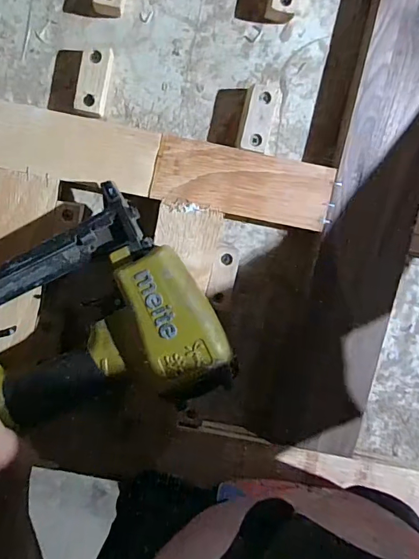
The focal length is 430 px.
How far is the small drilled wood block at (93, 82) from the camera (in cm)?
33.6
